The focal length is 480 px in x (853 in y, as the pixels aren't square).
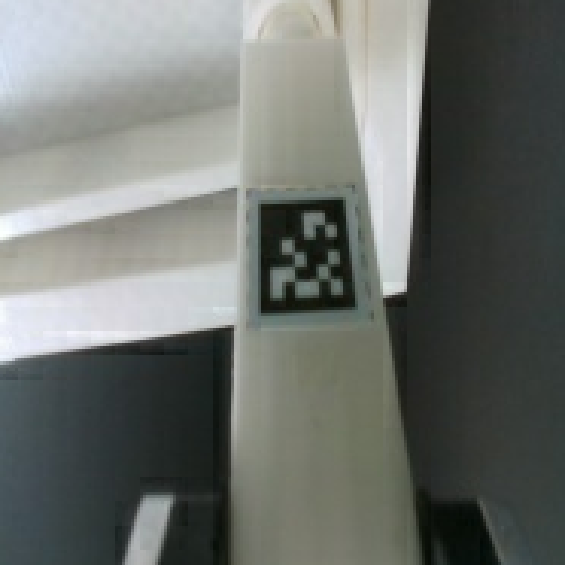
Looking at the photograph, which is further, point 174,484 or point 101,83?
point 174,484

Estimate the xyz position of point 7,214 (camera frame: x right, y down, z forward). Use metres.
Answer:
(-0.105, -0.015, 0.186)

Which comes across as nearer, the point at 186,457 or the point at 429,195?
the point at 429,195

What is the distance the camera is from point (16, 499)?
29.3cm

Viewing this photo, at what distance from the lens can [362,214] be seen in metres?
0.098

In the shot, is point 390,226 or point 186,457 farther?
point 186,457

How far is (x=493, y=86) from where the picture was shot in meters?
0.208

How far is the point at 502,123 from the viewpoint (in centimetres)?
21.5

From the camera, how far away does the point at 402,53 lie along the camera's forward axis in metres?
0.170

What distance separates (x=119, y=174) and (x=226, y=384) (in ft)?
0.330

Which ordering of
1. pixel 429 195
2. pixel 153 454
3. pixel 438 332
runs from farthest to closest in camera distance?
1. pixel 153 454
2. pixel 438 332
3. pixel 429 195

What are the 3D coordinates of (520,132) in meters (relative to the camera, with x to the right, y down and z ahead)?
(0.109, -0.039, 0.218)

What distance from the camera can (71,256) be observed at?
21.0 cm

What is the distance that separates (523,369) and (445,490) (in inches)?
2.73

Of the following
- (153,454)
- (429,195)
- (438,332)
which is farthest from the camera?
(153,454)

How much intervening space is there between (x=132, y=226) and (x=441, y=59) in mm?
140

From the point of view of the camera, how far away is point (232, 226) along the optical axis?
0.211 m

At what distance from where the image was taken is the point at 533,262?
247 mm

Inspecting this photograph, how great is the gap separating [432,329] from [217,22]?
0.484 ft

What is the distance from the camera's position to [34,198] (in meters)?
0.187

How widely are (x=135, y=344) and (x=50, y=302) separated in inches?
2.12

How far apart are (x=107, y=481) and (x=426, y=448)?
0.195 meters

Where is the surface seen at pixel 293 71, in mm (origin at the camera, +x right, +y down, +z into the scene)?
(3, -29, 117)
